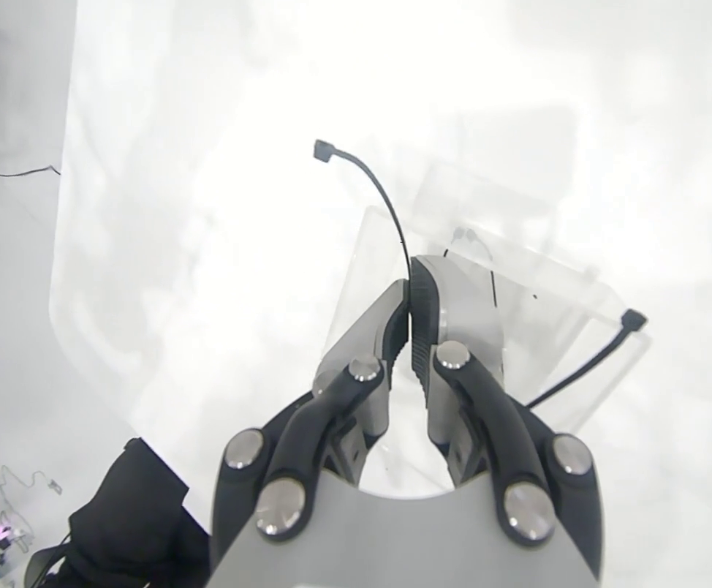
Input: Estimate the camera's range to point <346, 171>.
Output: Roughly 0.15 m.
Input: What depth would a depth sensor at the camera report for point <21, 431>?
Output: Roughly 2.75 m.
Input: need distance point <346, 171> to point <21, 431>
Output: Roughly 3.60 m.
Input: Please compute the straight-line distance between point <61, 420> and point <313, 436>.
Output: Roughly 2.98 m.
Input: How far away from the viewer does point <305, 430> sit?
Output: Roughly 0.08 m.
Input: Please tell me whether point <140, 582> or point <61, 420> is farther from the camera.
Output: Point <61, 420>.
